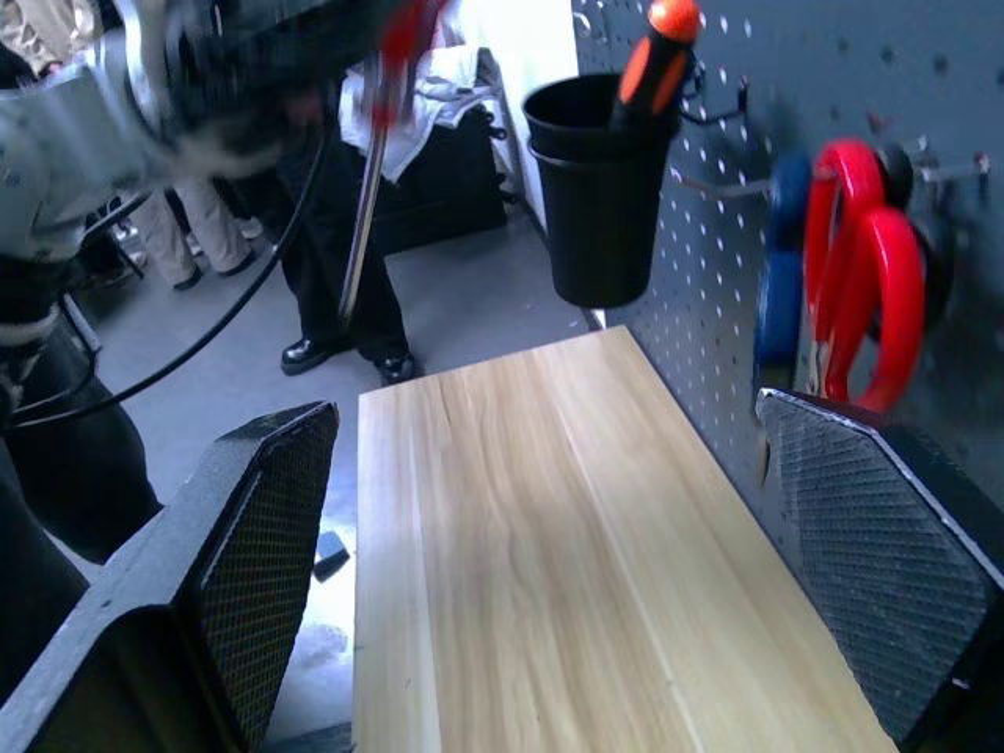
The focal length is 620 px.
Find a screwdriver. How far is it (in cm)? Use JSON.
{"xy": [661, 66], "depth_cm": 28.4}
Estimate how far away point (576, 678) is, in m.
0.371
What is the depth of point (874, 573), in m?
0.074
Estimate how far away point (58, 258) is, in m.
0.308
